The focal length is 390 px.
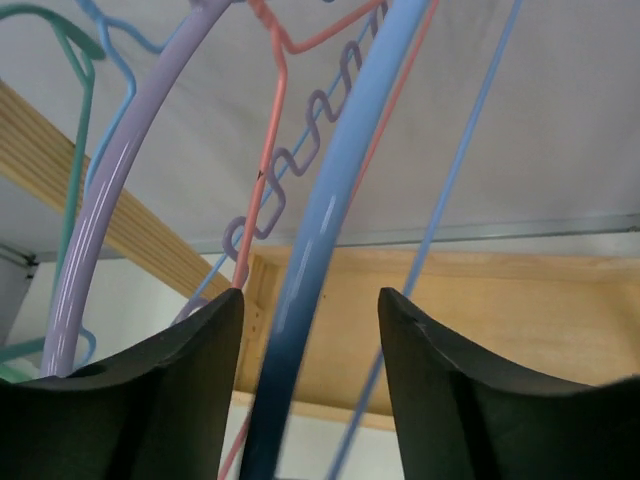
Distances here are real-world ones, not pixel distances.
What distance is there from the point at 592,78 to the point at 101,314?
79.7cm

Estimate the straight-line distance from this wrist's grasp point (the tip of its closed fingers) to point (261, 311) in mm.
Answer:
481

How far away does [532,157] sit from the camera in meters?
0.478

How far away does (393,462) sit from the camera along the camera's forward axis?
48.5 centimetres

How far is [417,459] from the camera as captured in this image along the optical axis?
0.093 meters

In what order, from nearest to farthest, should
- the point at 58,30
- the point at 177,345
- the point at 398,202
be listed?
the point at 177,345
the point at 58,30
the point at 398,202

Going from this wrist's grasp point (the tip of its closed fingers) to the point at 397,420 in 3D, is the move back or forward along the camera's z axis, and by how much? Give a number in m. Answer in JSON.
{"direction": "back", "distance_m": 0.033}

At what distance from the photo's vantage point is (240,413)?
22.08 inches

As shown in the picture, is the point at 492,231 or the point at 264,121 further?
the point at 492,231

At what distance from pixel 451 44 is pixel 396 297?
31.7cm

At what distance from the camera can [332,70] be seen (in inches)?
15.42

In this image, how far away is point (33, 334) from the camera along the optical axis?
728mm

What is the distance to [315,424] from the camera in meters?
0.528

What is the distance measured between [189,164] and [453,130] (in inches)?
13.53

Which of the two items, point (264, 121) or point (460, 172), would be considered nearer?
point (264, 121)

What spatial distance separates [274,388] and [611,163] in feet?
1.794

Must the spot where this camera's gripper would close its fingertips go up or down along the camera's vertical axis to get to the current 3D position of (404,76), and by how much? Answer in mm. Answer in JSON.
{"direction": "up", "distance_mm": 188}

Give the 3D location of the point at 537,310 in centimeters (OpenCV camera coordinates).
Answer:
(29.3, 9.0, 52.3)

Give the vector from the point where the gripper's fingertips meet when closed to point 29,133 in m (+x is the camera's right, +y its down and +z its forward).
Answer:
(-0.190, -0.094, 0.110)

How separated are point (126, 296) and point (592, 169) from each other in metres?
0.758

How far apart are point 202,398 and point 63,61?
17.22 inches

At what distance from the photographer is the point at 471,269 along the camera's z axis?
0.550 m

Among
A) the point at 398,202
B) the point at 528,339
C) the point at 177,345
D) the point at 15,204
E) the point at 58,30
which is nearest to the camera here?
the point at 177,345

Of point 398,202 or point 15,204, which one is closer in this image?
point 398,202

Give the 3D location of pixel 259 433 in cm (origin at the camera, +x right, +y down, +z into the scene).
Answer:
(-1.4, 4.5, 9.2)

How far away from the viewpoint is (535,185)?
524mm

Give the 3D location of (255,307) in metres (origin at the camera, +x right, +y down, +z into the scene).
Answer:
(-0.098, 0.097, 0.596)
